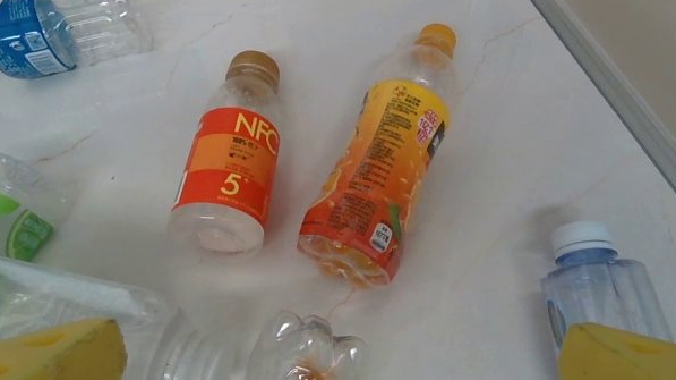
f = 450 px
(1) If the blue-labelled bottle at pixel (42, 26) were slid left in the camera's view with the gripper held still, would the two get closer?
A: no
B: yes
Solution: A
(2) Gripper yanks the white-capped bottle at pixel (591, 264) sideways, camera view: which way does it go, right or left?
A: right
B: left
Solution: B
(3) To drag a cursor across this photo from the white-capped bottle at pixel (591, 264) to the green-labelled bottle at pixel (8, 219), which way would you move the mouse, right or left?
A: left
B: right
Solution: A
